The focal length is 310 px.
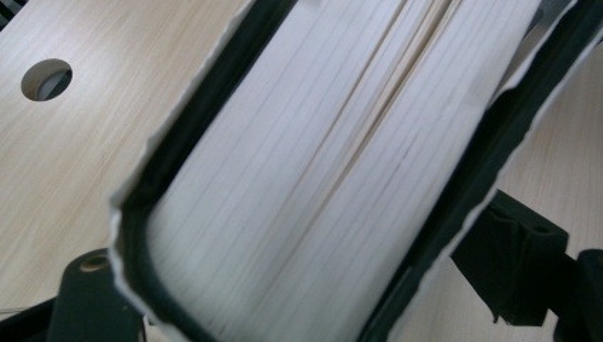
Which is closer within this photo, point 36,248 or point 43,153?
point 36,248

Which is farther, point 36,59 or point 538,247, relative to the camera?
point 36,59

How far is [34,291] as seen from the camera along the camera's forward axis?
0.784 ft

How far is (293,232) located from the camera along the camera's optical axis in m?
0.061

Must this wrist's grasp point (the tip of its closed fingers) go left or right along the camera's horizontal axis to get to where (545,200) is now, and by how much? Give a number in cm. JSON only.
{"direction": "right", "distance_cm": 19.2}

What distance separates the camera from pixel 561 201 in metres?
0.252

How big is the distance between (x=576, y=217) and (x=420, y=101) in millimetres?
277

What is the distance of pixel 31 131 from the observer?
0.286 m

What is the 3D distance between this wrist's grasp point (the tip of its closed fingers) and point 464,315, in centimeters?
18.8

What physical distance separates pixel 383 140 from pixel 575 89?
33.3cm

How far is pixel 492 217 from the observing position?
6.8 centimetres

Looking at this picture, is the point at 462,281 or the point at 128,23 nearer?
the point at 462,281

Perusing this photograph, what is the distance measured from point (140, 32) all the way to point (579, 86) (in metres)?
0.432

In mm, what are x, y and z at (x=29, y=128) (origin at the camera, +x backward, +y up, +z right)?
(-287, 40, -255)

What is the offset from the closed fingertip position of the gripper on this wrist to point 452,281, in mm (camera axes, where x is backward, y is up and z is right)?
(-122, -77, 106)

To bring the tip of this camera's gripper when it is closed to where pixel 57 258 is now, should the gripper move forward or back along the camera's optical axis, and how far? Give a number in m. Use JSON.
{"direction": "forward", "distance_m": 0.133}

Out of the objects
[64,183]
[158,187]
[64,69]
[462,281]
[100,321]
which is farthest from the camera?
[64,69]

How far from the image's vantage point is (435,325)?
0.226m

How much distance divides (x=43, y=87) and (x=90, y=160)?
0.110m

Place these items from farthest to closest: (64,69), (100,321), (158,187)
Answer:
(64,69)
(158,187)
(100,321)

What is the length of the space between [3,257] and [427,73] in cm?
33.7

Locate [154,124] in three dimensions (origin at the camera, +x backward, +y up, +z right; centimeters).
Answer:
(-28.3, 4.3, -13.6)

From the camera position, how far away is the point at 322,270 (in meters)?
0.061

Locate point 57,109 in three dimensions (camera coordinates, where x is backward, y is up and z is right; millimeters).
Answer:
(-292, 59, -233)

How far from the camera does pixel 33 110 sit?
11.55 inches

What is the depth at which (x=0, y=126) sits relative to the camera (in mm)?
289

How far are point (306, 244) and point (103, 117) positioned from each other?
0.984ft
